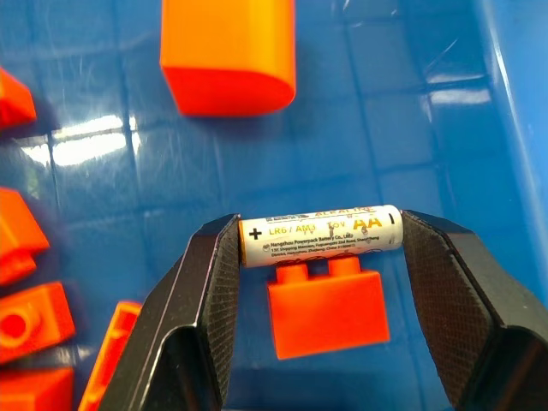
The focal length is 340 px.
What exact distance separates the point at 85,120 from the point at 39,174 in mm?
23

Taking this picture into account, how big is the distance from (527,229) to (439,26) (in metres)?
0.085

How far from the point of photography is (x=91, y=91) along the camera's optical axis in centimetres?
11.7

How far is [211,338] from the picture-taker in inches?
2.57

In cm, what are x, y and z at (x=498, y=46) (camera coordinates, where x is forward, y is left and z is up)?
(13.1, -9.0, 6.3)

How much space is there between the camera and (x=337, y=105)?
124 mm

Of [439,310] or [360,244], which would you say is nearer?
[439,310]

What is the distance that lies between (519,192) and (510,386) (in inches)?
3.45

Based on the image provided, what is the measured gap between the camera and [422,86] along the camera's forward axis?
12.8 centimetres

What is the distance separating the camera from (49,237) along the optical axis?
108 mm

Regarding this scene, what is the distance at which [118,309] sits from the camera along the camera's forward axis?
0.098 meters

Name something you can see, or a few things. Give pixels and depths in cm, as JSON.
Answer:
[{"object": "battery", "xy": [321, 234], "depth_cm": 10.3}]

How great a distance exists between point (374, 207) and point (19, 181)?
11.6 cm

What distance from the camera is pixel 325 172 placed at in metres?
0.120

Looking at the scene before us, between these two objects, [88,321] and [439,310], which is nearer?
[439,310]

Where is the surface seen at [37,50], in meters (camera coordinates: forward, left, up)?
(0.117, 0.081, 0.054)

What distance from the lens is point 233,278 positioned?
0.089 m

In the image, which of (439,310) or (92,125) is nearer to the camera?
(439,310)
